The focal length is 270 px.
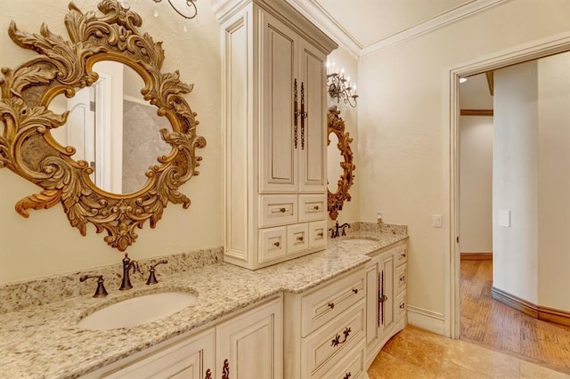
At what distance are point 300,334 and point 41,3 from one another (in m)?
1.83

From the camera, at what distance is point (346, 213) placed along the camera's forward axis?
9.30 feet

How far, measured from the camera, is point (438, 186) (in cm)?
252

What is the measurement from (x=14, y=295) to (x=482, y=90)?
583 centimetres

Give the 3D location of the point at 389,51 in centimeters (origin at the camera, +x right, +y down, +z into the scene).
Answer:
(109, -145, 284)

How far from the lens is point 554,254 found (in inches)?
107

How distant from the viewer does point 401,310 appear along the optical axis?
255 cm

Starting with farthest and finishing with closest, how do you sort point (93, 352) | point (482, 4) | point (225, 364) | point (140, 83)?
point (482, 4), point (140, 83), point (225, 364), point (93, 352)

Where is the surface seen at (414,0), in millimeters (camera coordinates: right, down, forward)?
(1081, -1579, 2268)

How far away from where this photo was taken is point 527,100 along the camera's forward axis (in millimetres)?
2908

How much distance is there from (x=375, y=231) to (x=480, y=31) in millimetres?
2011

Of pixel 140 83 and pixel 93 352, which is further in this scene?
pixel 140 83

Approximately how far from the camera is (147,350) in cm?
86

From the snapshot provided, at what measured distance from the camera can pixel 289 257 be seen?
175cm

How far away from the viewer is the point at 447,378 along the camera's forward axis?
1.91 metres

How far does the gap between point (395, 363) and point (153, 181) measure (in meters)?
2.18

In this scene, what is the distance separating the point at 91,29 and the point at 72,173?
0.65m

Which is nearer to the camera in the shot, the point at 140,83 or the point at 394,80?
the point at 140,83

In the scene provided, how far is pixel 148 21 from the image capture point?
4.62 feet

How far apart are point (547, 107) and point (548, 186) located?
81 cm

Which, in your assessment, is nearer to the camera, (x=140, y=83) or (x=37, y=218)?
(x=37, y=218)

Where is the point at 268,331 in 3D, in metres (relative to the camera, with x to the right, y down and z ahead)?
(-0.08, 0.66, 1.27)

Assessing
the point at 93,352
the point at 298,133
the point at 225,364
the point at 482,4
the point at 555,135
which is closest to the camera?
the point at 93,352
